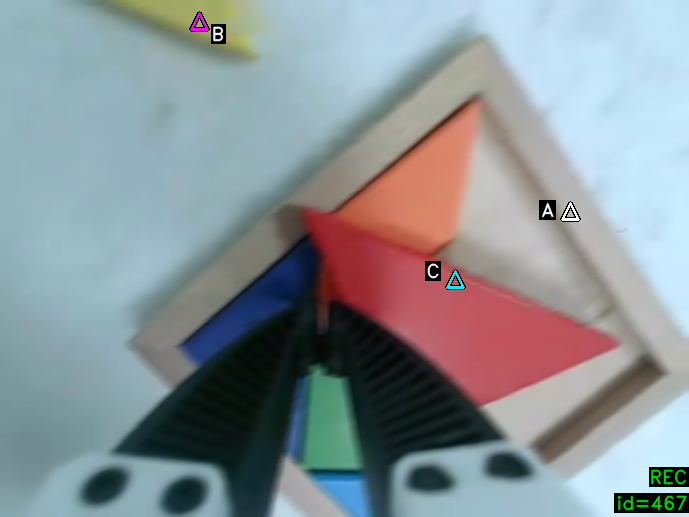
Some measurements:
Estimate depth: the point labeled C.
Around 5.8 inches.
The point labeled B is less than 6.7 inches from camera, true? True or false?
true
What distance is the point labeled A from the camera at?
I'd say 5.8 inches.
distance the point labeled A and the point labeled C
Approximately 1.6 inches.
